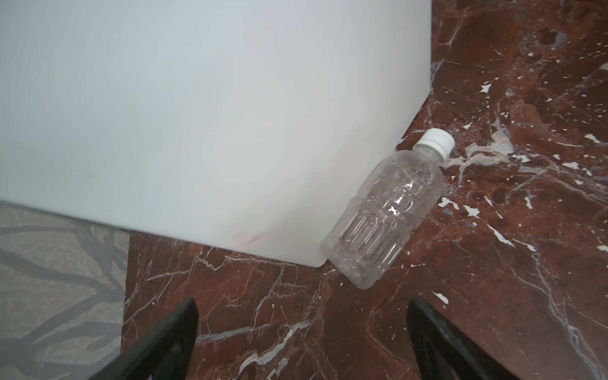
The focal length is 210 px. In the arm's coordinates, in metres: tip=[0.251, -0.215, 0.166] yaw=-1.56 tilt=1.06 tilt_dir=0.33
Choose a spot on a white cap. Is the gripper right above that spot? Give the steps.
White cap: pixel (435, 137)
Going straight down, the gripper lands at: (377, 315)
Gap right in the picture ≈ 0.092 m
Gap up in the picture ≈ 0.140 m
Picture right, in the arm's axes = (cos(yaw), sin(yaw)) = (cos(-1.56), sin(-1.56)) = (0.011, -1.000)
Picture up, in the arm's axes = (-sin(yaw), cos(yaw)) = (1.000, 0.011)
Move = gap right × picture right + gap up × picture up = 0.092 × (0.011, -1.000) + 0.140 × (1.000, 0.011) = (0.141, -0.090) m
Target = tip + move = (0.251, -0.215) + (0.141, -0.090) = (0.392, -0.305) m
Distance to move = √(0.141² + (-0.090)²) = 0.167 m
Lined up (within 0.02 m)? 0.167 ≥ 0.02, so no
